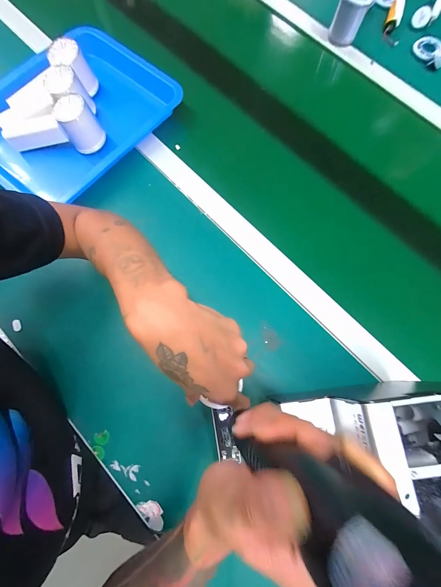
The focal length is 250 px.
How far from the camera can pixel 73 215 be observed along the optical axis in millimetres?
306

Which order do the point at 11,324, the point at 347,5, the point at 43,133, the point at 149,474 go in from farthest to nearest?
1. the point at 347,5
2. the point at 43,133
3. the point at 11,324
4. the point at 149,474

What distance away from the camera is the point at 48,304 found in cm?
37.6

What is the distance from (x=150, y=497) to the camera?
283 millimetres

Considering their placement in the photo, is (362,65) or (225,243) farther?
(362,65)

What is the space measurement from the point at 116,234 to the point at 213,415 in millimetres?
232

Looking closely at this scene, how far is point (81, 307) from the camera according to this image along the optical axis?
1.263ft

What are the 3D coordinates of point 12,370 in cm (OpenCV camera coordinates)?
(-22.6, 8.6, 25.6)

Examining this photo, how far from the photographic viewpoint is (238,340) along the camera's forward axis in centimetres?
22.3

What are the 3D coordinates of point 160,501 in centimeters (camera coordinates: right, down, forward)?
(-7.6, 26.4, 28.2)

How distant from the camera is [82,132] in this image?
1.421ft

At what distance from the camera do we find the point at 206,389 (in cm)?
20.1

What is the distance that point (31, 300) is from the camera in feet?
1.216

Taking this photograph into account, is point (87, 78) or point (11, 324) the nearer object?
point (11, 324)

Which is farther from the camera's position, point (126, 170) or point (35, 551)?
point (126, 170)

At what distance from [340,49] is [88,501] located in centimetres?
101.8

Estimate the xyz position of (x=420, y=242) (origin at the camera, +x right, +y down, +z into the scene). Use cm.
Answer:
(35.6, -8.4, 45.8)

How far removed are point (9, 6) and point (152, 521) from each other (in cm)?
101.1

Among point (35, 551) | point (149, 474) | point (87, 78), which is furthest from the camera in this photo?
point (87, 78)

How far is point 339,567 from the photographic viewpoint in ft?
0.208

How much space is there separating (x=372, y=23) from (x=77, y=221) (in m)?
0.742

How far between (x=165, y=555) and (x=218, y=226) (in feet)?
1.311

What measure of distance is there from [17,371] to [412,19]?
96.3 centimetres
